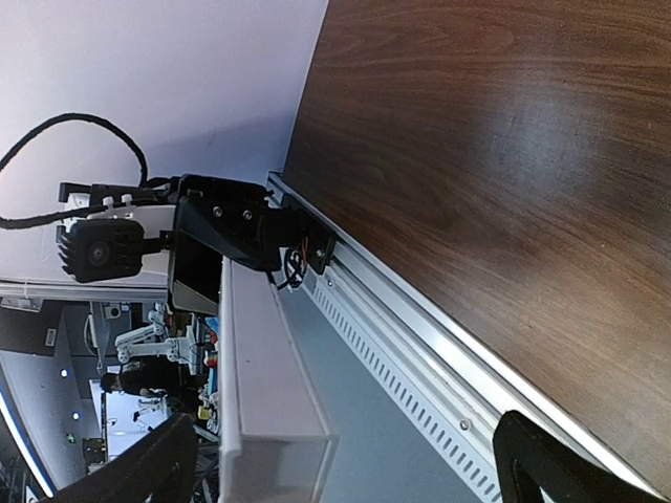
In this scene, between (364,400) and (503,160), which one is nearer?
(503,160)

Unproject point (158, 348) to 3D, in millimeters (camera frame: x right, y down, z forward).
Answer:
(-711, 390, 1235)

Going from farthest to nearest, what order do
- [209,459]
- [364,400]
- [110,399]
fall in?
[110,399]
[209,459]
[364,400]

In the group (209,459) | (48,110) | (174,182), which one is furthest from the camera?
(209,459)

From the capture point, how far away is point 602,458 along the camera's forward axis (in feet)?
0.59

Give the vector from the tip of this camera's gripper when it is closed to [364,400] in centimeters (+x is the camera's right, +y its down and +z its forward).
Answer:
(2.9, 14.1, 33.7)

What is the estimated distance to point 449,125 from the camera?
0.33 meters

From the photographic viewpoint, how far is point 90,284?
0.63 meters

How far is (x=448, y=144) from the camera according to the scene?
0.34 metres

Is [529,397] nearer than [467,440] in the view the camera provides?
Yes

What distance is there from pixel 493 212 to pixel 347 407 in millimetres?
325

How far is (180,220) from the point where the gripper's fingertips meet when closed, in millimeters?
172

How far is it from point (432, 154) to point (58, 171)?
2.129ft

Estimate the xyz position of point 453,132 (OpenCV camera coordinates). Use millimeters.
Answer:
(112, -115, 328)

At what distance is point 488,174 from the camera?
295 mm

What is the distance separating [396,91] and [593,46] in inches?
9.62

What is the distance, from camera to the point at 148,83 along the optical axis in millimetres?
534

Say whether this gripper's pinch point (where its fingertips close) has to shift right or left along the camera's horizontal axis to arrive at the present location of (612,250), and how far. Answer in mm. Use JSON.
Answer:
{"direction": "right", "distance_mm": 188}

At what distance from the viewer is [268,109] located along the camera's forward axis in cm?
66.4

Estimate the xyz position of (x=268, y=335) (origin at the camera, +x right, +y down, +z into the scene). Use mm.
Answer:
(-23, 28, 110)

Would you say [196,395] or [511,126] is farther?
[196,395]

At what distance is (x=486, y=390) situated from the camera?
0.935ft

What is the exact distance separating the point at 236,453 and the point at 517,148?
29.6cm

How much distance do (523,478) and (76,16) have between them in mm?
778

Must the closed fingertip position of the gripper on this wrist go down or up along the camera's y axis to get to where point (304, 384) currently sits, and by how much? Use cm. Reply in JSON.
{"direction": "up", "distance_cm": 2.0}

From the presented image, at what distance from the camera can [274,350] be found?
3.99 inches

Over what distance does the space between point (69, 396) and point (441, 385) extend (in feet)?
19.01
